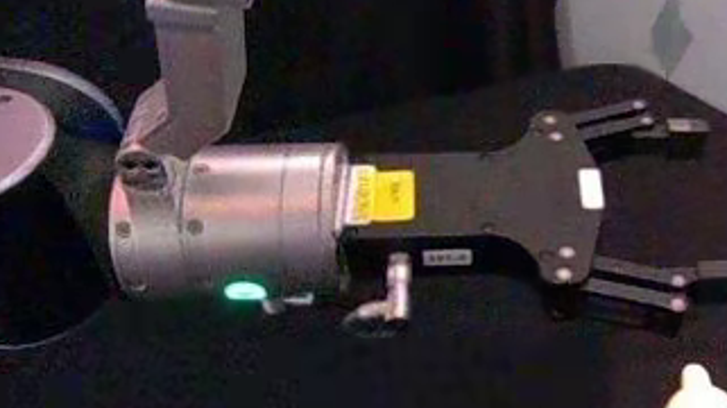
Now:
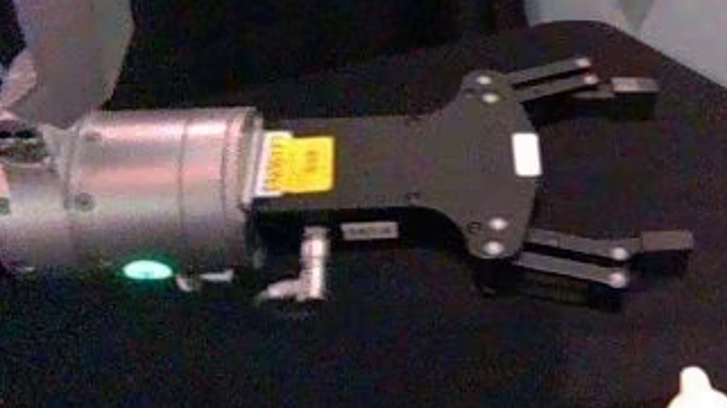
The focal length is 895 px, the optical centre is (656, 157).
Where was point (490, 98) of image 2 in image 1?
[556, 136]
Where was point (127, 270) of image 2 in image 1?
[227, 291]
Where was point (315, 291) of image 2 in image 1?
[400, 312]
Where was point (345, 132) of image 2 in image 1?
[424, 166]
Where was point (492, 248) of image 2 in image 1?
[562, 274]
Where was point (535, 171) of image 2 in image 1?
[599, 204]
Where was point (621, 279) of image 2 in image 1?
[681, 304]
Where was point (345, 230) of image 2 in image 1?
[425, 256]
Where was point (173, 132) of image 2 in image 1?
[274, 165]
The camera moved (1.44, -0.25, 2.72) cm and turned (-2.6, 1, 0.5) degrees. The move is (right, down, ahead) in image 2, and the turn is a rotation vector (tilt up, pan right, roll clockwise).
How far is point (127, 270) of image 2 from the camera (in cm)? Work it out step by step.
In image 1: (227, 291)
Lens distortion: small
Without the rotation = (227, 291) rotated by (2.6, -1, -0.5) degrees = (211, 254)
Disparity in x = 211 - 127 = 84 px
Pixels from centre = 211 - 656 = -445 px
Depth = (focal length · move right - pixels from centre · move ahead) / disparity = (895 · 1.44 - (-445) · 2.72) / 84 = (1288.8 - (-1210.4)) / 84 = 2499.2 / 84 = 29.8 cm
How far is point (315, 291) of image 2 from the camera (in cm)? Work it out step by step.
In image 1: (400, 312)
Lens distortion: small
Without the rotation = (400, 312) rotated by (2.6, -1, -0.5) degrees = (386, 273)
Disparity in x = 386 - 315 = 71 px
Pixels from centre = 386 - 656 = -270 px
Depth = (focal length · move right - pixels from centre · move ahead) / disparity = (895 · 1.44 - (-270) · 2.72) / 71 = (1288.8 - (-734.4)) / 71 = 2023.2 / 71 = 28.5 cm
